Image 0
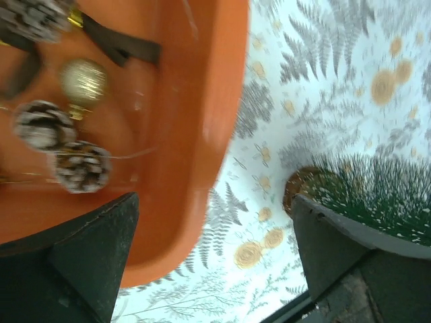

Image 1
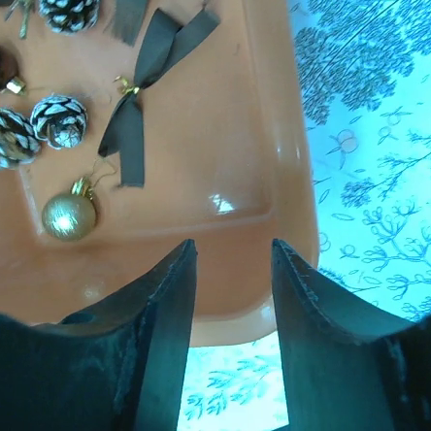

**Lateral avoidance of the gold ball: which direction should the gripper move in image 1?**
right

